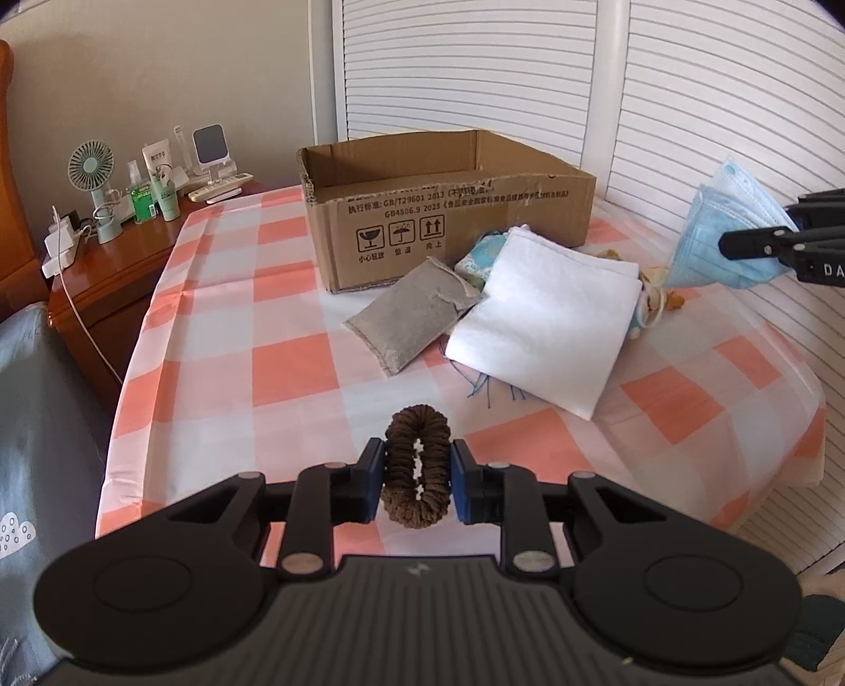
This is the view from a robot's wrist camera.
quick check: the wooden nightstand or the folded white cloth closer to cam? the folded white cloth
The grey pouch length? 8 centimetres
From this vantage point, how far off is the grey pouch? 25 centimetres
